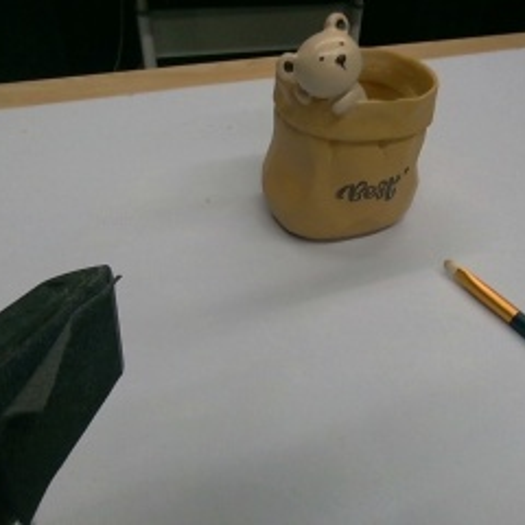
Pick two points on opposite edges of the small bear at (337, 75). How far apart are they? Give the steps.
Physical size ~ 3.3 cm
Endpoints: (307, 40), (360, 102)
Size in pixels = sqrt((360 - 307)**2 + (102 - 40)**2) = 82 px
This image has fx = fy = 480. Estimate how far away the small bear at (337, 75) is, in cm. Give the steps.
Depth = focal length * physical size / size in pixels = 480 * 3.3 / 82 = 19.3 cm
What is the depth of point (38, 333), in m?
0.067
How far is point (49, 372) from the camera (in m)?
0.068
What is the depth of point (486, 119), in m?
0.378
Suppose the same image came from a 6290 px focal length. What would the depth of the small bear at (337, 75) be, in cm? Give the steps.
Depth = focal length * physical size / size in pixels = 6290 * 3.3 / 82 = 253.1 cm
